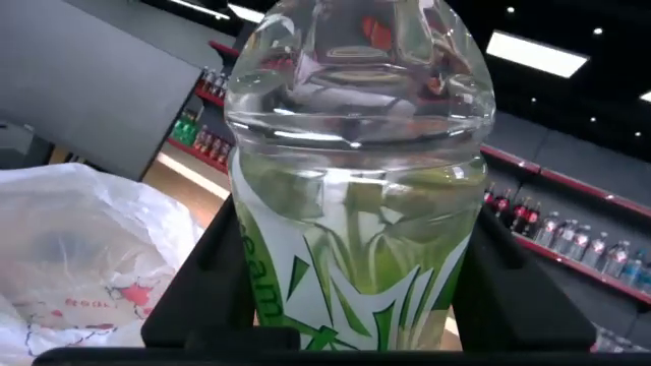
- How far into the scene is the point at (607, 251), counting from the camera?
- approx. 1.614 meters
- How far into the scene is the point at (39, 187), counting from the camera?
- approx. 0.437 meters
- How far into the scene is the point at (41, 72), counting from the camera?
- approx. 0.721 meters
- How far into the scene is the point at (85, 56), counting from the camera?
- approx. 0.734 meters
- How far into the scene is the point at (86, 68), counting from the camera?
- approx. 0.731 meters
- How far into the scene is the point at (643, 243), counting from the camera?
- approx. 1.674 meters
